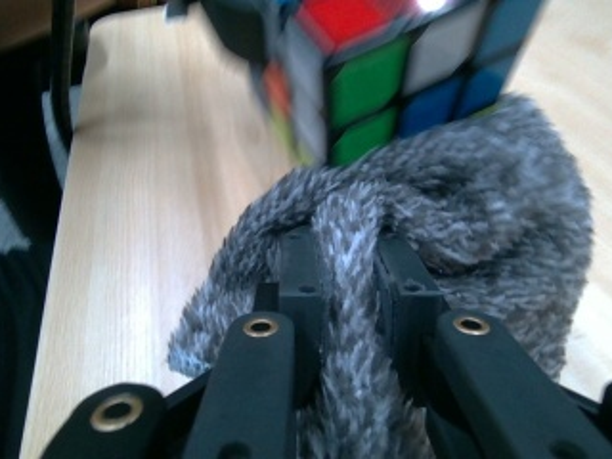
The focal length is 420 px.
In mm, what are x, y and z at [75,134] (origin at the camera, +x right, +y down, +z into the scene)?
(-166, -68, 298)

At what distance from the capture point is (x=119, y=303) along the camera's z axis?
0.204 metres

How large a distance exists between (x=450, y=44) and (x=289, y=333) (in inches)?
3.13

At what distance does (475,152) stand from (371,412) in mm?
61

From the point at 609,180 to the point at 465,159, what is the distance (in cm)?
20.1

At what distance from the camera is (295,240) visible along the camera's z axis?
92mm

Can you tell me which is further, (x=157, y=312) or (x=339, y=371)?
(x=157, y=312)

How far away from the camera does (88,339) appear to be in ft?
0.628

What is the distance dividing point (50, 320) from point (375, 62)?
192mm

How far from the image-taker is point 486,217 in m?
0.095

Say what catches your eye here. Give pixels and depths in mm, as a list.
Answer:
- cube (389,65): 97 mm
- grey fuzzy cloth (435,209): 97 mm

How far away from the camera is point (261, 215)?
9.6 cm

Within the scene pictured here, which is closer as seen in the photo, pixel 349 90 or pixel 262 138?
pixel 349 90

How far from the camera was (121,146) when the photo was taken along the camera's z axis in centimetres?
28.6

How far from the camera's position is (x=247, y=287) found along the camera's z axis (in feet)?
0.319

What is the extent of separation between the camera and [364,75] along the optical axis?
97 mm

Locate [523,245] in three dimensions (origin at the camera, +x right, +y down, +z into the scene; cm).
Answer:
(5.2, 0.4, 9.8)

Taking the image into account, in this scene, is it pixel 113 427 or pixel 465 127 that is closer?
pixel 113 427
